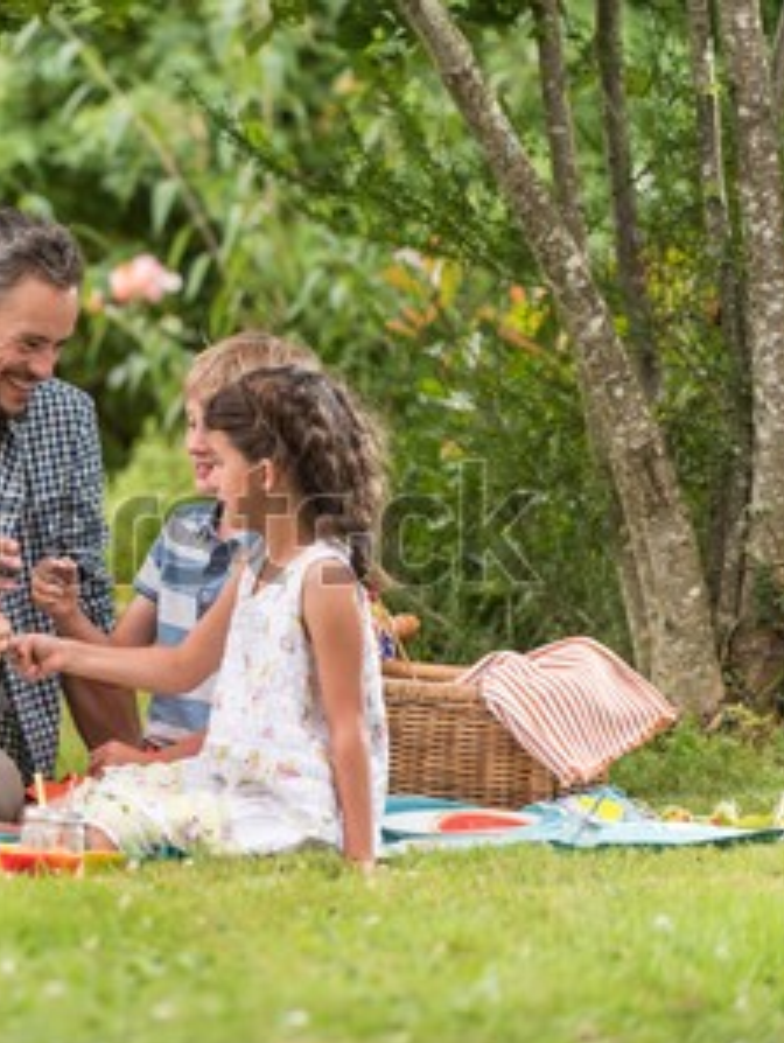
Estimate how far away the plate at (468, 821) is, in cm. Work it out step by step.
Edges: (384, 823), (535, 820)
Real span ~ 29.0 cm
Span in the image = sqrt((535 - 384)**2 + (823 - 820)**2) = 151 px
Focal length ~ 4990 px
Distance = focal length * real span / span in the image = 4990 * 29.0 / 151 = 958.3 cm
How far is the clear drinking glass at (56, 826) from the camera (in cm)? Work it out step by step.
Edges: (19, 829), (86, 829)
Real span ~ 11.2 cm
Span in the image = 86 - 19 = 67 px
Distance = focal length * real span / span in the image = 4990 * 11.2 / 67 = 834.1 cm
